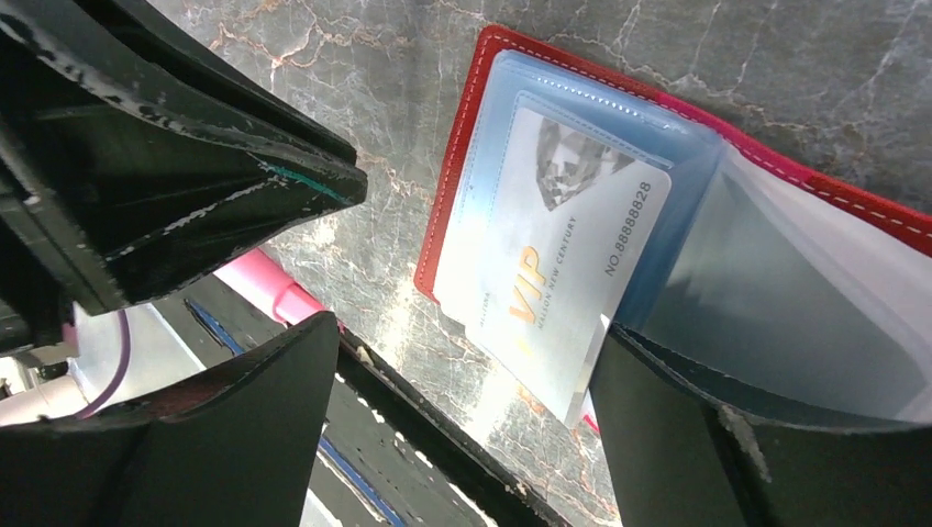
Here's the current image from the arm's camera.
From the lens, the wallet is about 117 mm away.
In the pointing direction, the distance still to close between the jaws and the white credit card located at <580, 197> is 11 mm.
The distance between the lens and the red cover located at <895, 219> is 99 mm.
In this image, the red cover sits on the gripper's right.
